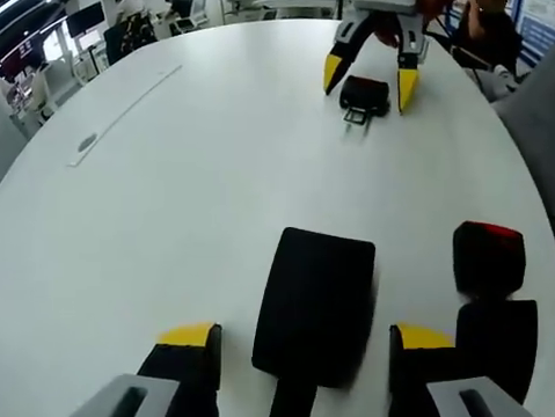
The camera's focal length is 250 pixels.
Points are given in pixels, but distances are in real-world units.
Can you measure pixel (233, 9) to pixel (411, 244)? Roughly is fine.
493 cm
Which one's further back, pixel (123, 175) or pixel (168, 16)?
Pixel (168, 16)
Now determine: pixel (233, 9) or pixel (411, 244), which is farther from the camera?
Pixel (233, 9)
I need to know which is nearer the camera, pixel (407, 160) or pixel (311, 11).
Pixel (407, 160)
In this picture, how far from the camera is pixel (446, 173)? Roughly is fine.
18 cm
